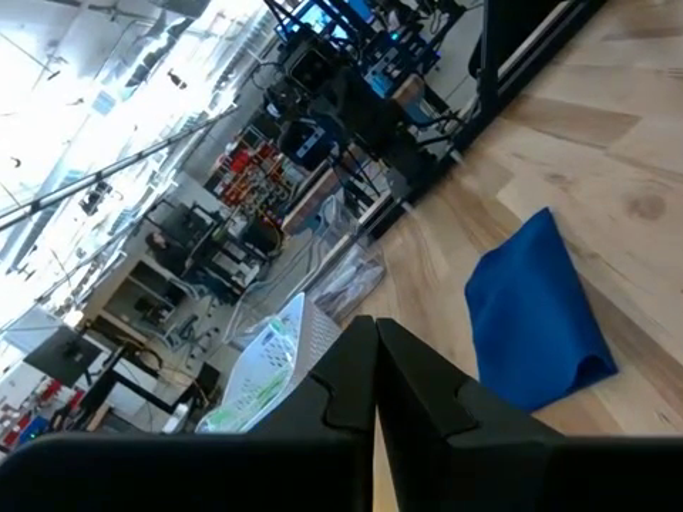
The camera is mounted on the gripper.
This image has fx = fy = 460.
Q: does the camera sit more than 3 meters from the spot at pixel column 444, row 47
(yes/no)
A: no
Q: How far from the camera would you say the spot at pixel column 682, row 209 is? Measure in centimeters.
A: 28.1
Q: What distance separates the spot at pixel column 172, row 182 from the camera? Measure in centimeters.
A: 460.2
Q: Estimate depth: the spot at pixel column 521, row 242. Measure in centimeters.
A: 39.3
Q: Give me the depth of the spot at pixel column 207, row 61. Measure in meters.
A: 4.435
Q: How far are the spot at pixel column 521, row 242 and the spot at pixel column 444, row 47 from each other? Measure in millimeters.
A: 2173
